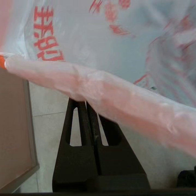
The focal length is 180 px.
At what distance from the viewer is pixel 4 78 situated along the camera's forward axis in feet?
1.394

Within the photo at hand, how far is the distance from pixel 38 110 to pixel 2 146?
284mm

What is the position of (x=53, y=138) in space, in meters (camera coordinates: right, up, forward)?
(-0.163, -0.146, 0.621)

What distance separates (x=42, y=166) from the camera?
59.4cm

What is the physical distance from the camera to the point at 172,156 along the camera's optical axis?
25.95 inches

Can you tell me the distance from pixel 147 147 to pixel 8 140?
1.543ft

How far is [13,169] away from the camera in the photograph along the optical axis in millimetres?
406

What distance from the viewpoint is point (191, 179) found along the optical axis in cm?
55.6

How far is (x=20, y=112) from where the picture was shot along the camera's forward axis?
0.504 metres

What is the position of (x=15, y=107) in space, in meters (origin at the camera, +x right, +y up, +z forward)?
(-0.232, -0.027, 0.468)

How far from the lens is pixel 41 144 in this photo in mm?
611

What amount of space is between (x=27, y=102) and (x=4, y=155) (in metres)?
0.248

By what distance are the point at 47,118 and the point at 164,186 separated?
1.525 ft

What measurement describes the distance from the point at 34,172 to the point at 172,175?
0.466 metres

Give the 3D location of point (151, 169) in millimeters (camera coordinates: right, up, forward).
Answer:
(182, -247, 641)

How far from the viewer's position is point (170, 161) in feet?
2.149

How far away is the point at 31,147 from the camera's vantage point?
55.2cm
